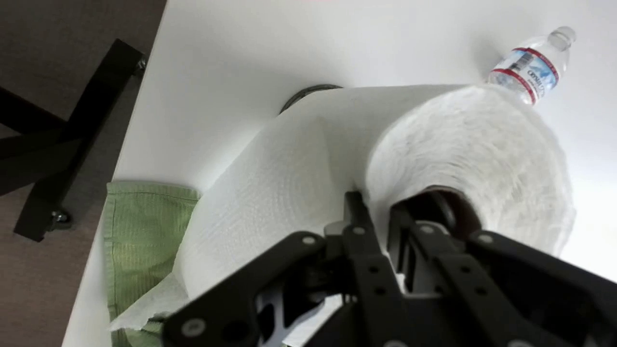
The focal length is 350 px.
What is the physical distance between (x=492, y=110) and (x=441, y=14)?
36.1 cm

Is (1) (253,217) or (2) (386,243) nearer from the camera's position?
(2) (386,243)

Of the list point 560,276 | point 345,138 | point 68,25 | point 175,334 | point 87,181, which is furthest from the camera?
point 87,181

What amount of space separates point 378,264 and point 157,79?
38.0 centimetres

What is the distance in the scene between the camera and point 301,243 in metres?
0.118

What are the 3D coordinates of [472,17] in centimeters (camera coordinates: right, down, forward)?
(21.1, -20.9, 46.4)

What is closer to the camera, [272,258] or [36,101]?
[272,258]

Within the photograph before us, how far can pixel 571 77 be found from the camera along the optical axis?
50.2cm

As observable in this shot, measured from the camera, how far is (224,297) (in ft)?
0.305

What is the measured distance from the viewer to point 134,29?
1091 millimetres

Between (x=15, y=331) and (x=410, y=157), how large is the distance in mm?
1620

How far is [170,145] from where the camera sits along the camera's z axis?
42.0 centimetres

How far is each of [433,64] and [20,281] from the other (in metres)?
1.456

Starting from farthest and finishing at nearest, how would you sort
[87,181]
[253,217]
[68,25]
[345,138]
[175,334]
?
1. [87,181]
2. [68,25]
3. [253,217]
4. [345,138]
5. [175,334]

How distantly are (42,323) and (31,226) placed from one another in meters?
0.425

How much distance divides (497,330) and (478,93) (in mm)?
108

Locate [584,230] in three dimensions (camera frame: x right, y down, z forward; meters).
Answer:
(0.439, 0.087, 0.569)

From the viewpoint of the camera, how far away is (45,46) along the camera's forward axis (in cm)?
105.2

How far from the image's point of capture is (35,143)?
2.594ft

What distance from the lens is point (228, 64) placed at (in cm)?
41.4

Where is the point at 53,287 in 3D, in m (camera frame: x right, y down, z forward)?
(-0.895, 0.386, 1.227)

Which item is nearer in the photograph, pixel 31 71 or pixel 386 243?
pixel 386 243

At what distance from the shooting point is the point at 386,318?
77 mm
